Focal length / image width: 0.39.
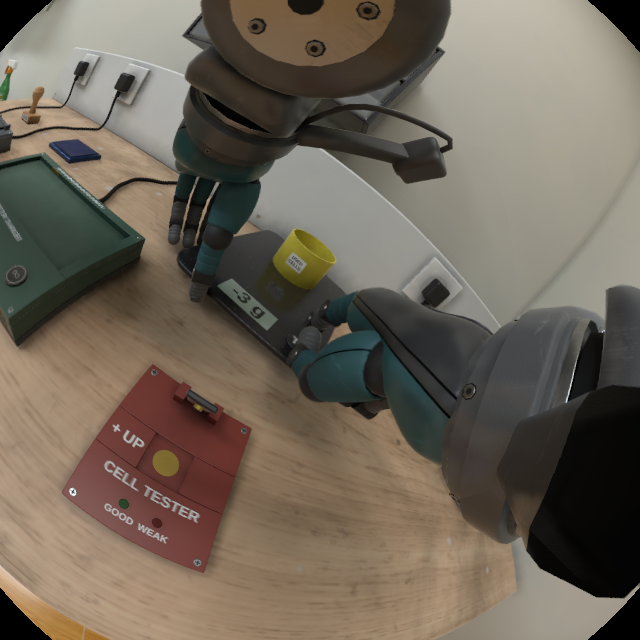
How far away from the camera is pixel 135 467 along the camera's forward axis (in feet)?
0.263

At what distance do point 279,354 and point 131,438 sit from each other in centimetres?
13.3

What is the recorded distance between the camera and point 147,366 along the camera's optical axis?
0.135 meters

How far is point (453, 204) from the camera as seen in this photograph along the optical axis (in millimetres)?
451

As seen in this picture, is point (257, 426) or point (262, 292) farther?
point (262, 292)

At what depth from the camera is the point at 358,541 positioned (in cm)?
13.4

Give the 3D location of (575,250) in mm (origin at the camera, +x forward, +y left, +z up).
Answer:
(426, -721, 196)

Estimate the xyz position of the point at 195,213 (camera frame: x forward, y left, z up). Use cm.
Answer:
(21.8, 12.6, 10.8)

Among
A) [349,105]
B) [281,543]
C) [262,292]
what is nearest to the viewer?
[349,105]

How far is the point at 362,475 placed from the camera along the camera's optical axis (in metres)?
0.186

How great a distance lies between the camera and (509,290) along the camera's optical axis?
20.74 inches

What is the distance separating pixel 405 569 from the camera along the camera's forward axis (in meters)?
0.128

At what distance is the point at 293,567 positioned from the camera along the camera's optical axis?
98mm

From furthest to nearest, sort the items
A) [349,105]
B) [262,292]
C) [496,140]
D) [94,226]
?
1. [496,140]
2. [262,292]
3. [94,226]
4. [349,105]

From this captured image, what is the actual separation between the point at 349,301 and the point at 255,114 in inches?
4.35

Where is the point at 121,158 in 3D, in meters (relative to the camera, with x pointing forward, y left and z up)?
(0.263, 0.330, 0.269)

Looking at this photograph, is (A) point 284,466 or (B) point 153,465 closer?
(B) point 153,465

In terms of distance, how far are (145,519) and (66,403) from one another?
2.99 inches

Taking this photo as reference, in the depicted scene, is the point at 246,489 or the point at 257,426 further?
the point at 257,426

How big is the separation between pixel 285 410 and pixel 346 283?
0.286m

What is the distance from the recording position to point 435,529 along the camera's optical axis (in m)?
0.179

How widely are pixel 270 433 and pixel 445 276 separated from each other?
371 mm

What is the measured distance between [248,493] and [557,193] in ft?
2.641
